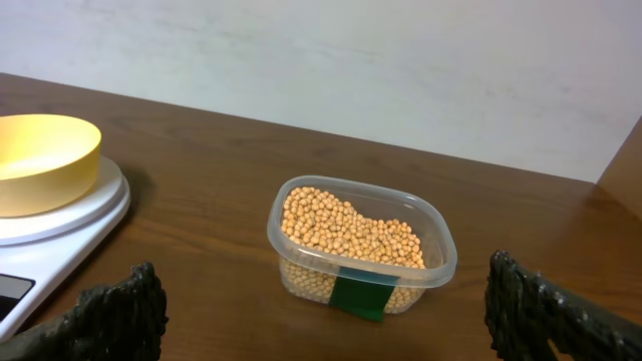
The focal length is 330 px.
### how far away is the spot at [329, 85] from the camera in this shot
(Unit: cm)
57.8 cm

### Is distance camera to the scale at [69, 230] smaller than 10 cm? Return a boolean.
False

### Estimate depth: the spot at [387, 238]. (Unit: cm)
30.4 cm

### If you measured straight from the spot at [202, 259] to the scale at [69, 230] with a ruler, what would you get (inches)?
4.4 in

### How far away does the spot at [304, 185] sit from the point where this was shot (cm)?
32.0 cm

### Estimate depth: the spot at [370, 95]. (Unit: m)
0.585 m

